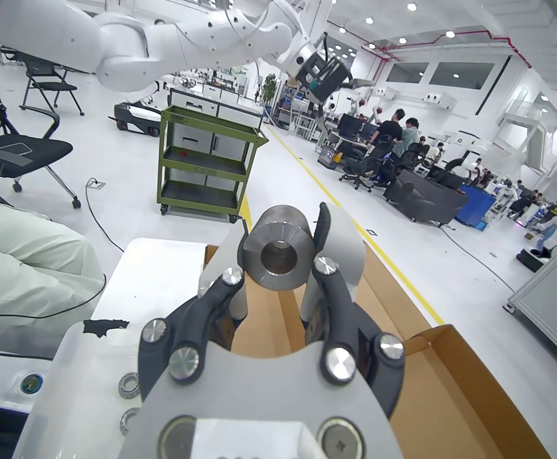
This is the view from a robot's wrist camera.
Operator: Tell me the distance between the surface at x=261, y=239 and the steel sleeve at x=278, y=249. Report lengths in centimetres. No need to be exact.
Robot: 1 cm
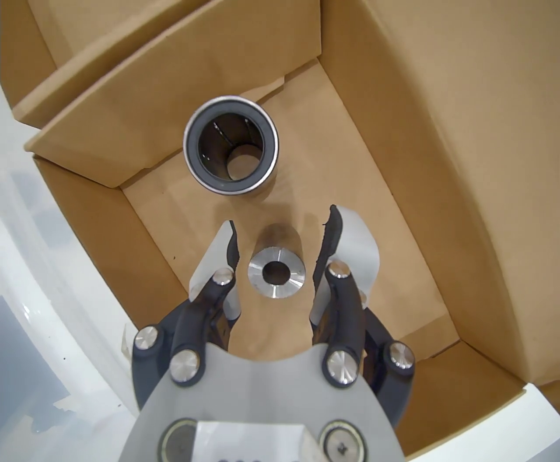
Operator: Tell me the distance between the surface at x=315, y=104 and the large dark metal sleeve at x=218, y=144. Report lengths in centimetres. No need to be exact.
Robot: 9 cm
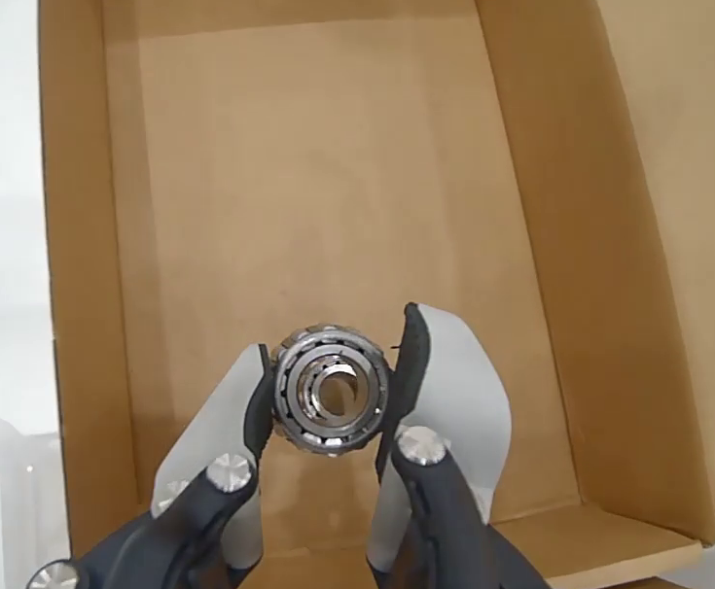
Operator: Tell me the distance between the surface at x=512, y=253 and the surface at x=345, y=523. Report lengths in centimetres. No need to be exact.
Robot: 15 cm
